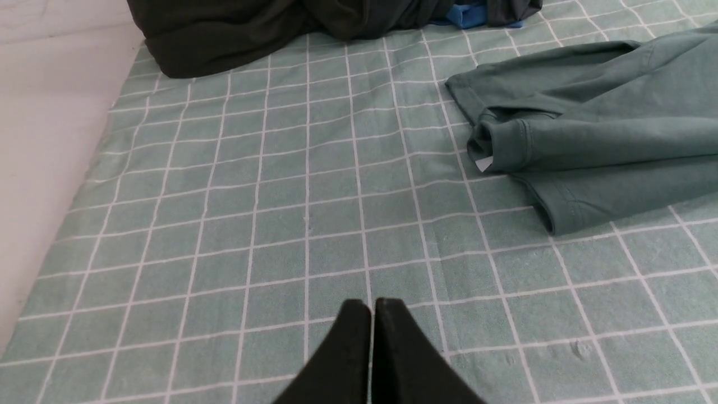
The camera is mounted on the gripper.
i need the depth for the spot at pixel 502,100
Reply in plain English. It's roughly 501 mm from the lens.
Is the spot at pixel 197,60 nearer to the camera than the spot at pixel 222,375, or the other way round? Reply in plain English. It looks like the spot at pixel 222,375 is nearer.
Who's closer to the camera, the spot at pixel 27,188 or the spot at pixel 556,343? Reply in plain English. The nearer one is the spot at pixel 556,343.
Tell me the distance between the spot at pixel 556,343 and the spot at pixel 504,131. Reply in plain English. Just about 155 mm.
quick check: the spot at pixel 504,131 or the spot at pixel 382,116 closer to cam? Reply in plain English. The spot at pixel 504,131, I think.
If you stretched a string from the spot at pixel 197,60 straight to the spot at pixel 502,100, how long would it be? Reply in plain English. Estimated: 362 mm.
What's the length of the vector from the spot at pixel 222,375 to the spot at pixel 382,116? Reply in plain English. Straight line: 292 mm.
